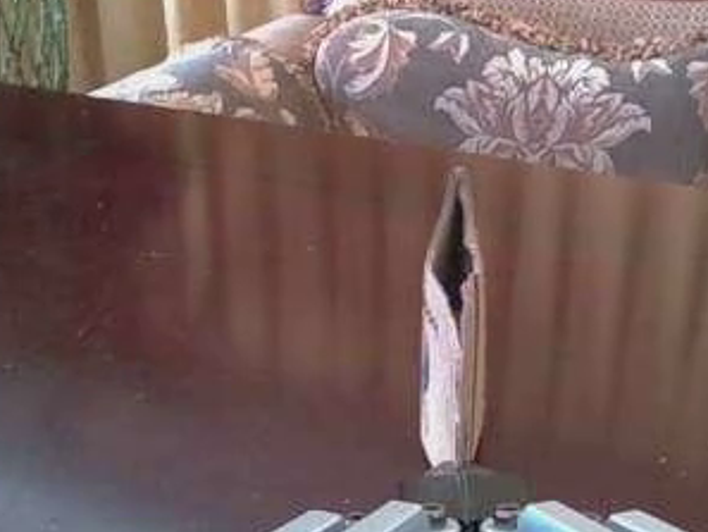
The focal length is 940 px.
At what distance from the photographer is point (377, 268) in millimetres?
369

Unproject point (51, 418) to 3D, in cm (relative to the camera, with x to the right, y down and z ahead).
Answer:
(-9.2, 4.7, 29.0)

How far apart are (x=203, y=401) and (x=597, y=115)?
115.6 centimetres

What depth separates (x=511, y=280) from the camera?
1.172 feet

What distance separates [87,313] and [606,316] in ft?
0.618

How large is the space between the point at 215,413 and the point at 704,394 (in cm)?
15.3

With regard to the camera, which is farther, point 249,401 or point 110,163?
point 110,163

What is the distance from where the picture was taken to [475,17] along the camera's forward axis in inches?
56.75

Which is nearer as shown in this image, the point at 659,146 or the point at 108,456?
the point at 108,456

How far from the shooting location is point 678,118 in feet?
4.284

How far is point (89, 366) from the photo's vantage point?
31.5 centimetres

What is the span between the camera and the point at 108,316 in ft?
1.127

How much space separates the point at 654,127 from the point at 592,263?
1.028 meters

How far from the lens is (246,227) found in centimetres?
40.7

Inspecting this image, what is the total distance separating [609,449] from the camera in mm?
266

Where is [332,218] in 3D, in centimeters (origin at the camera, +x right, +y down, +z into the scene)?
(-0.9, -2.1, 41.2)

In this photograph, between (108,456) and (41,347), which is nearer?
(108,456)
